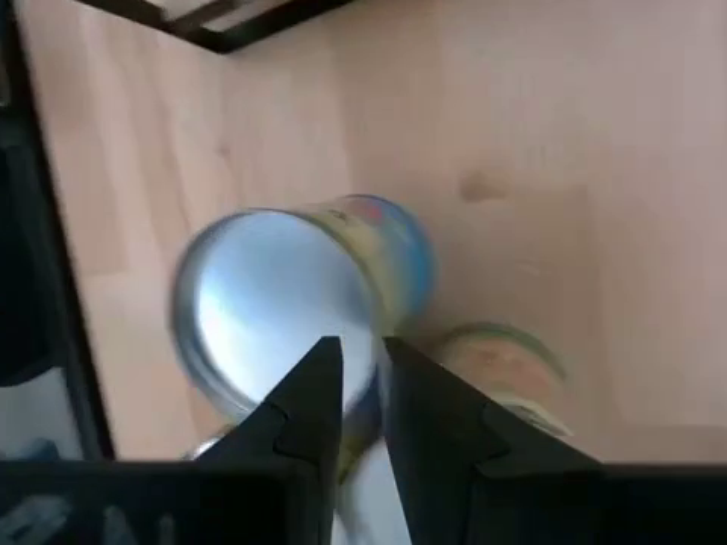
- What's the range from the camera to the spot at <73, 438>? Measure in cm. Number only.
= 30.9
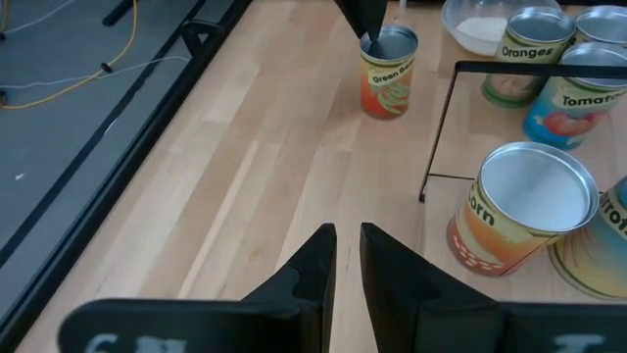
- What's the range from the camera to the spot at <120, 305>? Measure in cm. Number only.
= 3.5
